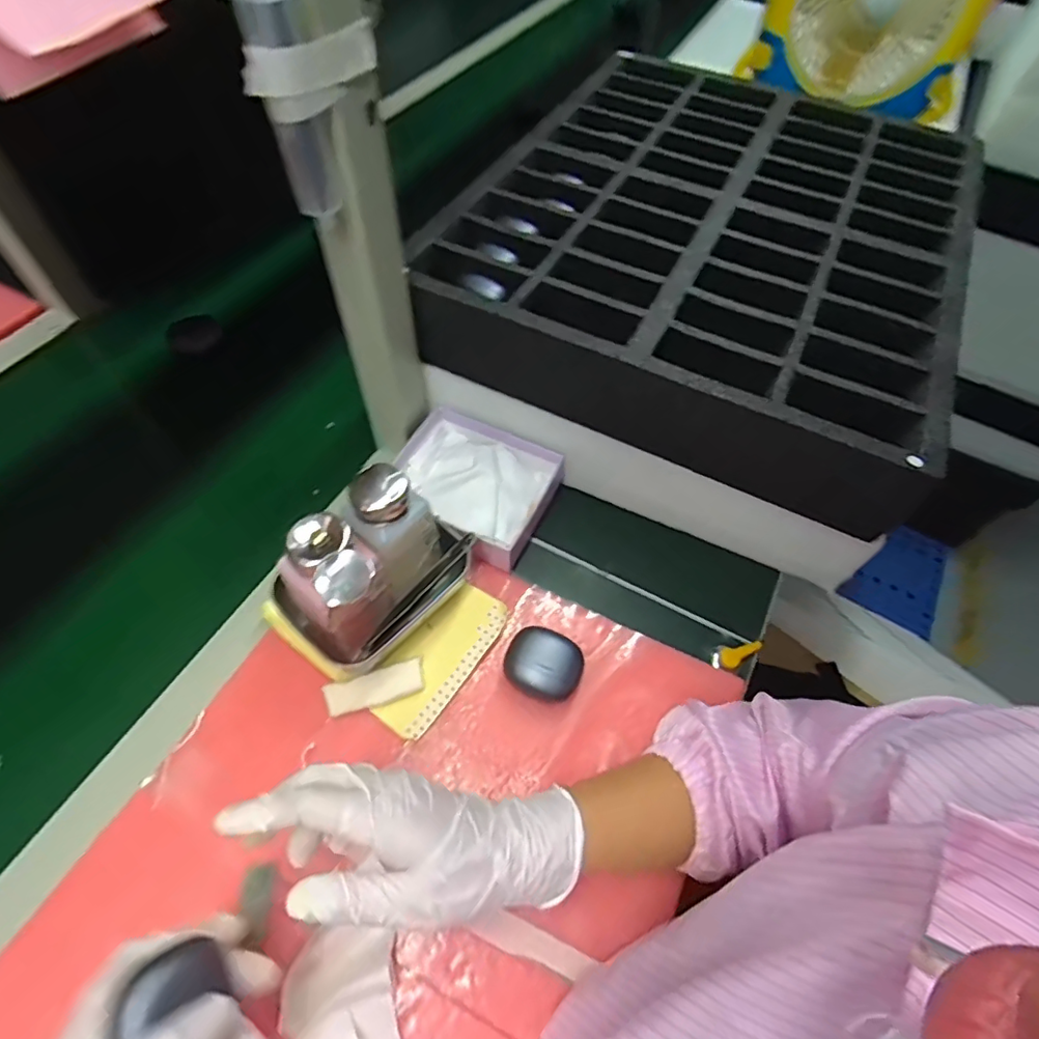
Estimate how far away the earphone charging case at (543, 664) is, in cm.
43.7
